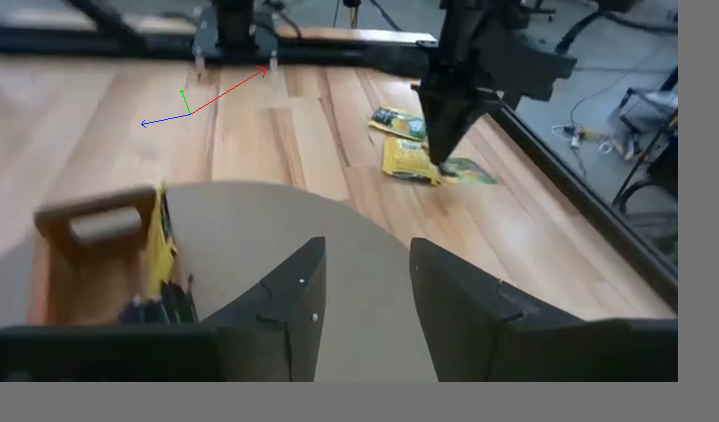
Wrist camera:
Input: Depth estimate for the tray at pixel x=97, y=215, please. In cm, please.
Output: Approx. 23.3 centimeters
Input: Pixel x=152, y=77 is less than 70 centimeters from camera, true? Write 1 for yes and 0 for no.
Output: 1
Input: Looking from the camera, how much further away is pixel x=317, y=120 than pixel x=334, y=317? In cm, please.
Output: Approx. 19.5 centimeters
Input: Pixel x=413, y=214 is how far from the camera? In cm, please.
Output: Approx. 35.0 centimeters
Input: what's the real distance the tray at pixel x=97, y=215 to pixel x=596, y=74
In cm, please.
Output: Approx. 389.4 centimeters
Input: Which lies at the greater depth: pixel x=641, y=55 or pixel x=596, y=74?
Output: Pixel x=641, y=55
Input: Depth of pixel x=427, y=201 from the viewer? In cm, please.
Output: Approx. 36.6 centimeters
